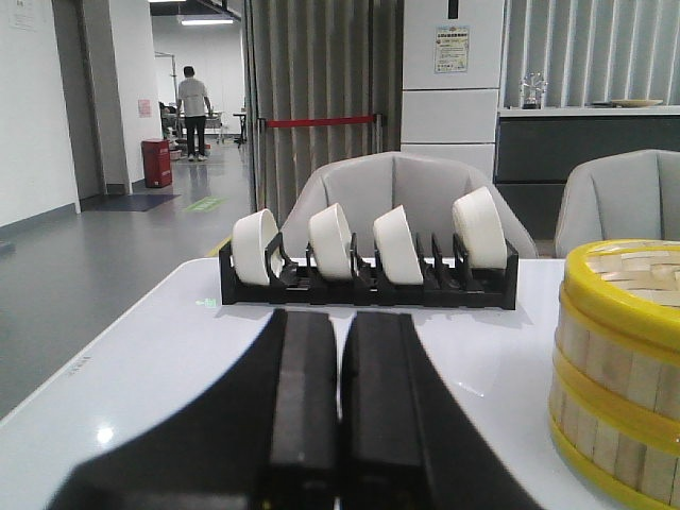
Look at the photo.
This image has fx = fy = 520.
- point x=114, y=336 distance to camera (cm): 64.2
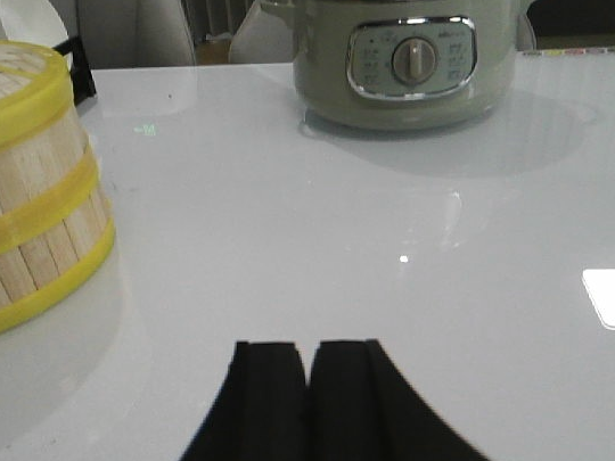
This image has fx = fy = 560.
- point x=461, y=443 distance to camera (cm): 8.1
